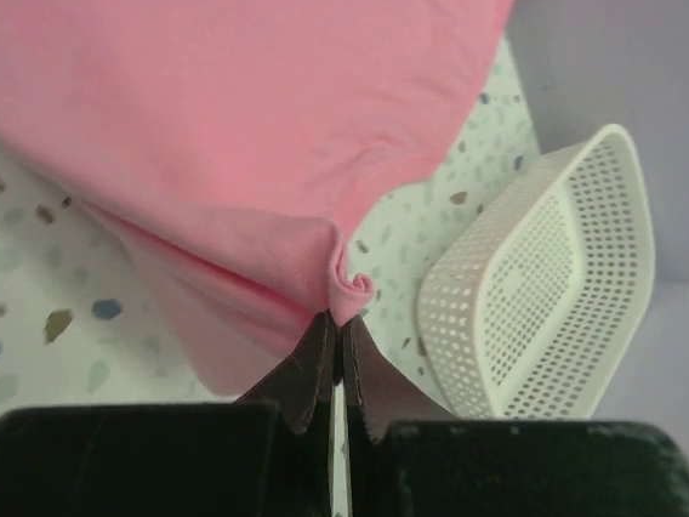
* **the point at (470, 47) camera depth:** 450 mm.
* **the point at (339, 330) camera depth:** 129 mm.
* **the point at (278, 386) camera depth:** 89 mm.
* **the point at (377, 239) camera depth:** 406 mm.
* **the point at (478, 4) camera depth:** 458 mm.
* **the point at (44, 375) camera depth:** 251 mm.
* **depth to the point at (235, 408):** 34 mm.
